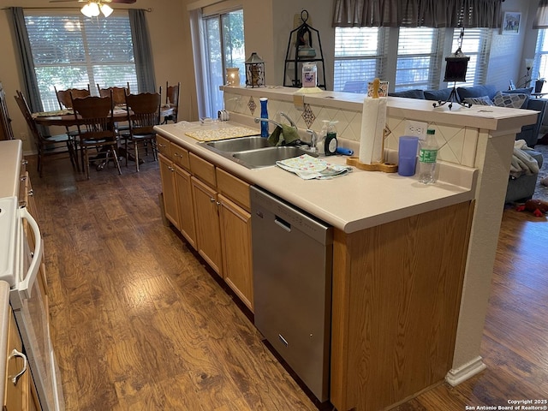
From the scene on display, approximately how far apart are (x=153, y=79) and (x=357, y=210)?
6.56m

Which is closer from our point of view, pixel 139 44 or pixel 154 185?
pixel 154 185

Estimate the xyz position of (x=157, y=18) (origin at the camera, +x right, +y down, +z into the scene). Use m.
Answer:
(-1.95, -3.15, 6.91)

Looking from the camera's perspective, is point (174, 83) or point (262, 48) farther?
point (174, 83)

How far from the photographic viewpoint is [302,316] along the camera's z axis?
1.63 meters

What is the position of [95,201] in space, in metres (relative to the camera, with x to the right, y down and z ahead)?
(-1.87, -0.04, 4.31)

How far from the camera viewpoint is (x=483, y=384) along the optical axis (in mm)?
1780

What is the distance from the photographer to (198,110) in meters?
7.28

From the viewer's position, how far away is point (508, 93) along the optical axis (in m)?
6.44

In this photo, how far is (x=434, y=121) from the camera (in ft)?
5.43

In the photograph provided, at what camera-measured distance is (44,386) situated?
1.28m

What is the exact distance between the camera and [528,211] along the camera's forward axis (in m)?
3.66

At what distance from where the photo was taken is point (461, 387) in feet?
5.84

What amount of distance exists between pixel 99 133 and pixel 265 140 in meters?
3.25

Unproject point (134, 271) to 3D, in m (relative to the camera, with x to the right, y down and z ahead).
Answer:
(-0.97, 0.46, 2.85)

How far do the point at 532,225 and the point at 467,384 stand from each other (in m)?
2.14

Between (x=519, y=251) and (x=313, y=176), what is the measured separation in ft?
6.64

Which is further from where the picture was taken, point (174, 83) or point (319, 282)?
point (174, 83)

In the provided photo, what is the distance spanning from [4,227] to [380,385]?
59.4 inches

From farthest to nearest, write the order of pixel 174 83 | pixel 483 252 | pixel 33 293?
1. pixel 174 83
2. pixel 483 252
3. pixel 33 293

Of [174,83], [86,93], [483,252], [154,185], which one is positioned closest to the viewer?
[483,252]

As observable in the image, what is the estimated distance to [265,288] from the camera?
1904 mm

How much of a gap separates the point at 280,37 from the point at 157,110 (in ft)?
6.22
